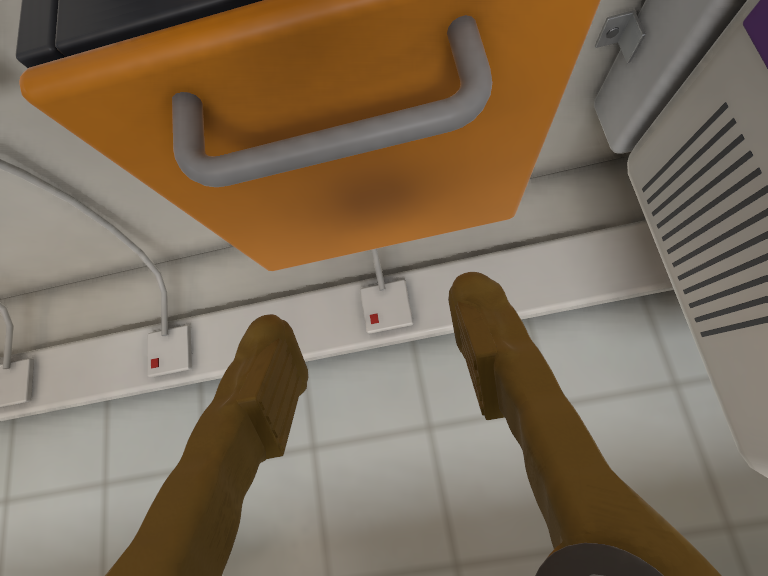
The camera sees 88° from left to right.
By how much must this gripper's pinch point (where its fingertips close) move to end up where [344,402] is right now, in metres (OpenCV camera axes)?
(-0.049, 0.135, 0.385)

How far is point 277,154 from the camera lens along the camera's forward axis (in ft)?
0.41

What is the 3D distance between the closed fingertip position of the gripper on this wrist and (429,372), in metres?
0.40

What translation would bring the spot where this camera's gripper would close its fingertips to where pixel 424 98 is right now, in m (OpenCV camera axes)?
(0.020, -0.093, 0.027)

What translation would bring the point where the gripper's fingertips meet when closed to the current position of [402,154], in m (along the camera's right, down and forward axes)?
(0.012, -0.082, 0.061)

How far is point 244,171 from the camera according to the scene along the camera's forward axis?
0.13 m

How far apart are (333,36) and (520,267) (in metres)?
0.42

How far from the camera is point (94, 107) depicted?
13.8cm

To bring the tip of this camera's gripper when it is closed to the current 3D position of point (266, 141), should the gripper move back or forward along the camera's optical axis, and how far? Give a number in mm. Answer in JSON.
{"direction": "forward", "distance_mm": 35}

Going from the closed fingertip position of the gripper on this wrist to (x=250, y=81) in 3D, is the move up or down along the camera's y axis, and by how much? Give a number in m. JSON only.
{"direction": "up", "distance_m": 0.088}

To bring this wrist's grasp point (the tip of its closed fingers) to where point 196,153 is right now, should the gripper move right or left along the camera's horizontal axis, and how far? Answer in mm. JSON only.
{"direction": "left", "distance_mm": 59}

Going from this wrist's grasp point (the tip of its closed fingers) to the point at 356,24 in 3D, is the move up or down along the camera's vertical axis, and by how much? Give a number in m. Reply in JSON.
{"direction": "up", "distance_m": 0.099}

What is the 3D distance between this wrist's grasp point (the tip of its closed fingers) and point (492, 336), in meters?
0.05

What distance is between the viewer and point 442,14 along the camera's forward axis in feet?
0.42

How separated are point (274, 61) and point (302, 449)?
479 millimetres

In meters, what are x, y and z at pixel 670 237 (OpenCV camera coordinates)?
(0.239, -0.042, 0.330)

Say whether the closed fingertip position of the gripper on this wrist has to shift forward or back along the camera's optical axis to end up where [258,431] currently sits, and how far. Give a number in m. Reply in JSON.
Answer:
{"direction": "back", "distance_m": 0.031}

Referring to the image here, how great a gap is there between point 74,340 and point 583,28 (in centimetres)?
71.4

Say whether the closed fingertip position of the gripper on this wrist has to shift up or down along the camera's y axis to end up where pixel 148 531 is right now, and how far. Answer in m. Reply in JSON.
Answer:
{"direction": "down", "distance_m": 0.029}

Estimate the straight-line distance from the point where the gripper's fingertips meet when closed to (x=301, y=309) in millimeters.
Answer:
406
